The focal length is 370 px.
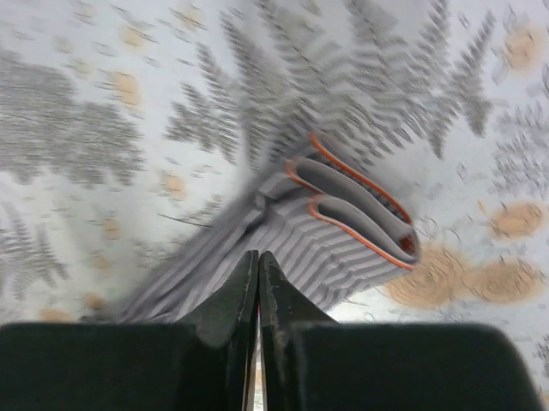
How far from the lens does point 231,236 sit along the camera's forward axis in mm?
218

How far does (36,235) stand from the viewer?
260mm

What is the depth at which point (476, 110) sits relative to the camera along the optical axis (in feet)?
0.547

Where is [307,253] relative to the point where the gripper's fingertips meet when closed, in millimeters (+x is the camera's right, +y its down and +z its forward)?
(24, 6, 53)

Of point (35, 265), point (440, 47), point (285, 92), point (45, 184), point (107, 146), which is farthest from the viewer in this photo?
point (35, 265)

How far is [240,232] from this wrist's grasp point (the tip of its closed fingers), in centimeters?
6.7

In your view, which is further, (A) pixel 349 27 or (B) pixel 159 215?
(B) pixel 159 215

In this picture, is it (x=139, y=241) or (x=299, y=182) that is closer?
(x=299, y=182)

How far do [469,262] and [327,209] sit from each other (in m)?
0.087

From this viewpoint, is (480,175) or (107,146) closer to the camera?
(480,175)

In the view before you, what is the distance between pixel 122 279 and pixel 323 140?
17.7cm

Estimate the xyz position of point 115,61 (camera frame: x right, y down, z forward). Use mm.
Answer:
(-82, -74, 187)

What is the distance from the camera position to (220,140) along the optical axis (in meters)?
0.197

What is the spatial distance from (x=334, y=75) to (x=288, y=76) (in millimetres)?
21

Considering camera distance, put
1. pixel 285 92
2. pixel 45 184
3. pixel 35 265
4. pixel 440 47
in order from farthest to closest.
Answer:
pixel 35 265, pixel 45 184, pixel 285 92, pixel 440 47

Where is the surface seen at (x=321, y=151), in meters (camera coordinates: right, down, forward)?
(0.023, -0.026, 0.185)

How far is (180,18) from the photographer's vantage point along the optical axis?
172mm

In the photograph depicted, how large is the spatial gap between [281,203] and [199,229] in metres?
0.063

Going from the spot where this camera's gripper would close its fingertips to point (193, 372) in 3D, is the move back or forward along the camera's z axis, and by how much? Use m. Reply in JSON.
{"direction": "back", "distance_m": 0.111}

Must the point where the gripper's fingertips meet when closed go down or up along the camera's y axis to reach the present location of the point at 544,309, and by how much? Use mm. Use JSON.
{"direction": "down", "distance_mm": 37}

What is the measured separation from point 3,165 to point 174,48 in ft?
0.493

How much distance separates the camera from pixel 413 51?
161 millimetres

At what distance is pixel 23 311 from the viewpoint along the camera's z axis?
30.8cm

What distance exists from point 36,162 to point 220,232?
0.126 m

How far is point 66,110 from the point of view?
20.6 centimetres

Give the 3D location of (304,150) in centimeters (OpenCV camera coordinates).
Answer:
(1.5, -2.8, 18.9)

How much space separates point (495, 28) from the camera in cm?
15.1
